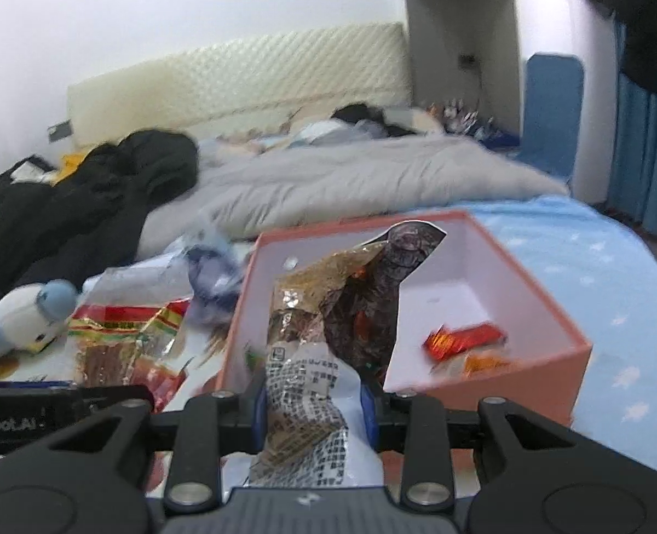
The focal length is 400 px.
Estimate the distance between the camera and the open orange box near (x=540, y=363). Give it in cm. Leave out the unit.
26.6
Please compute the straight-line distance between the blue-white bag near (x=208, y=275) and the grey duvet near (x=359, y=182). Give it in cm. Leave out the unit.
44.3
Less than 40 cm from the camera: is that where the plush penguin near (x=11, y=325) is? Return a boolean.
false
